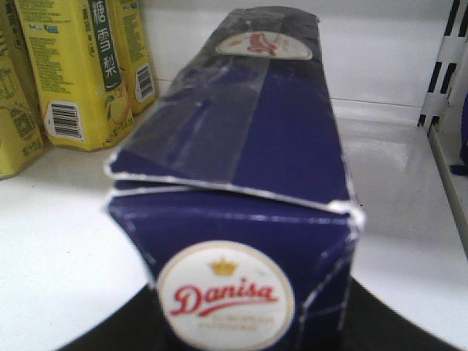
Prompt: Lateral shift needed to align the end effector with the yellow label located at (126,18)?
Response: I'd say 9.8 cm left.

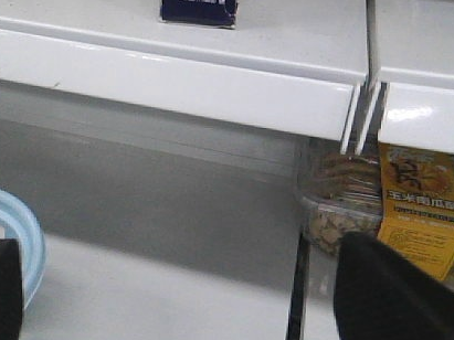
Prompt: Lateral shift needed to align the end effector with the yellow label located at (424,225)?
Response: I'd say 23.0 cm right.

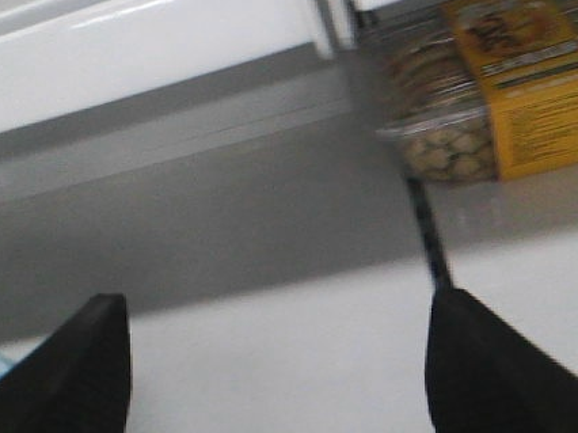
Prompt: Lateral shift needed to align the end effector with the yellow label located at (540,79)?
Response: I'd say 17.5 cm right.

